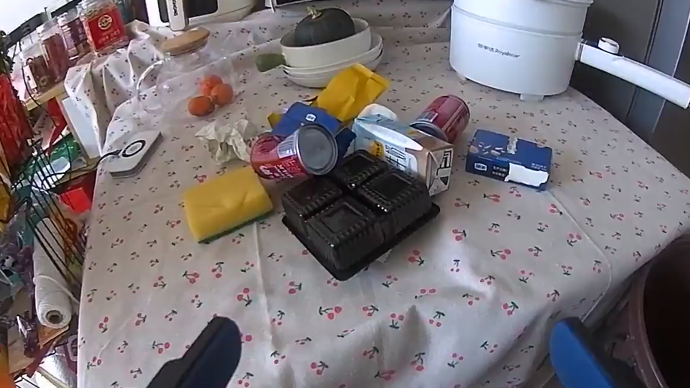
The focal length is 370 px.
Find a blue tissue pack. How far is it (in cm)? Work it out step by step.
Pixel: (509, 159)
Opposite edges: (468, 148), (551, 170)
Apparent size = √((551 - 468)² + (170 - 148)²) = 86 px
Physical size ≈ 9.0 cm
Distance = focal length · physical size / apparent size = 370 · 9.0 / 86 = 38.7 cm
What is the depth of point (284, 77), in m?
0.569
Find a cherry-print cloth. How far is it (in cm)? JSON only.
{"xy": [410, 295], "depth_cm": 29.4}
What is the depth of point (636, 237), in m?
0.314
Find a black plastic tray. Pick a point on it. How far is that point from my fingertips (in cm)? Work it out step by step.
Where the fingertips would meet: at (393, 313), depth ≈ 13.1 cm
Black plastic tray: at (359, 211), depth ≈ 29.8 cm
Forward = object depth - fingertip depth = 29.8 - 13.1 = 16.7 cm
Right of the fingertips ≈ -2.8 cm
Down from the fingertips ≈ -3.9 cm
Total distance = √(forward² + right² + down²) = √(16.7² + (-2.8)² + (-3.9)²) = 17.4 cm
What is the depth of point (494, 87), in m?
0.527
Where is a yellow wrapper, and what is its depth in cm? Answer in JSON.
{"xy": [353, 89], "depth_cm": 43.8}
